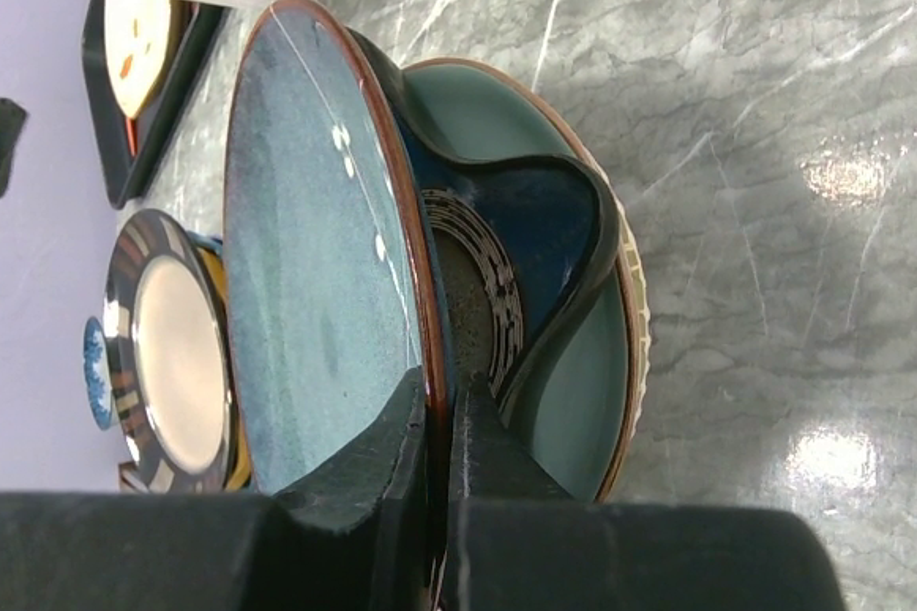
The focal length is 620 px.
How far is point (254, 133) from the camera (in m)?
0.24
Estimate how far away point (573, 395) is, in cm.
19.3
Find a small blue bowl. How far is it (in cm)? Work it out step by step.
Pixel: (100, 404)
Edge pixels: (88, 319), (106, 428)
Apparent size = sqrt((106 - 88)^2 + (428 - 319)^2) = 110 px
True size: about 11.8 cm
Distance from the camera = focal length * true size / apparent size = 620 * 11.8 / 110 = 66.5 cm
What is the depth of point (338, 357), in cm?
22.4
